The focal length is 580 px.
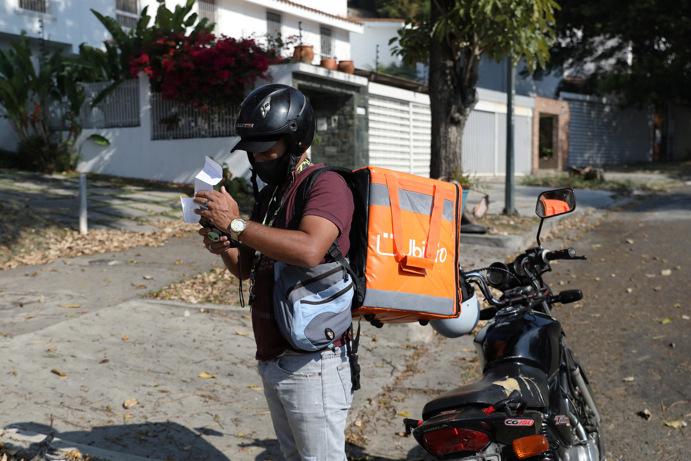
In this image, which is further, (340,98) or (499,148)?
(499,148)

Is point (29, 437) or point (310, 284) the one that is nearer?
point (310, 284)

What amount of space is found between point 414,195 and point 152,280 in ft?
15.2

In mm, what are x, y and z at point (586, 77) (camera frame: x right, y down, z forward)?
(11757, -7440, 28156)

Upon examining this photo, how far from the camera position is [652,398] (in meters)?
3.91

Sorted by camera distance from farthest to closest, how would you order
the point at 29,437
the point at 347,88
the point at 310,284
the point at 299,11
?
the point at 299,11 → the point at 347,88 → the point at 29,437 → the point at 310,284

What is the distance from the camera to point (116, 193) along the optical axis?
37.0 ft

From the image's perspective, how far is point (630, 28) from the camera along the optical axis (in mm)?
22312

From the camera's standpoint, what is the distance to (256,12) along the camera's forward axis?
18.5 metres

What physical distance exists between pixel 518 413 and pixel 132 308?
4.08m

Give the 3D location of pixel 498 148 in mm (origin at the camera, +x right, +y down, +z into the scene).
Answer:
(5323, -2857, 20078)

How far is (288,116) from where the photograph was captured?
6.70 ft

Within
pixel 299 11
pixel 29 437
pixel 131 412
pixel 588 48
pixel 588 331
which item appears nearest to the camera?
pixel 29 437

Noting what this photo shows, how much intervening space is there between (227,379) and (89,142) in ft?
39.3

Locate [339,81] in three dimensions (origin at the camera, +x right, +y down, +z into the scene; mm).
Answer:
(-146, -3414, 13219)

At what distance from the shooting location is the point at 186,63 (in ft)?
39.4

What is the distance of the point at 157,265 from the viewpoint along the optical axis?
6.73 m

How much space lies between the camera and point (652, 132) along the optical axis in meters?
29.0

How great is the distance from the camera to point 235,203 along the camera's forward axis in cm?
189

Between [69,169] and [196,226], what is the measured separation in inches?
262

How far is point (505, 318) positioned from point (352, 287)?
0.94 m

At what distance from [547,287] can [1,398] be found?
3239mm
